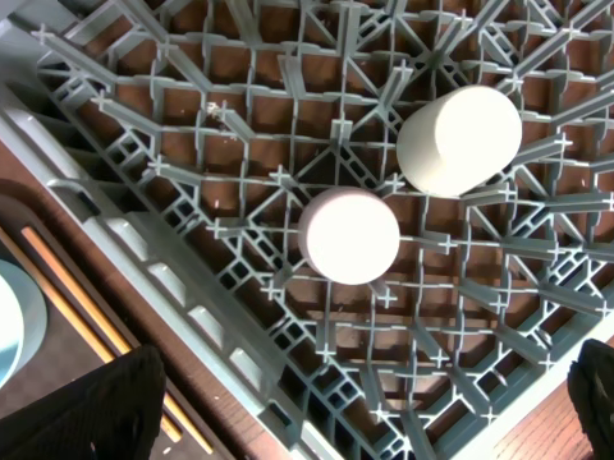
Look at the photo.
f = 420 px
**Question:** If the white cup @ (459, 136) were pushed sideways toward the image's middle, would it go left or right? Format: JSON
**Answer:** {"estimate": "left"}

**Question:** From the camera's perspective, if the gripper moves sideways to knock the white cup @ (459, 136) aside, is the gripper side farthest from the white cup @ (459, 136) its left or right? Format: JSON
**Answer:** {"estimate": "left"}

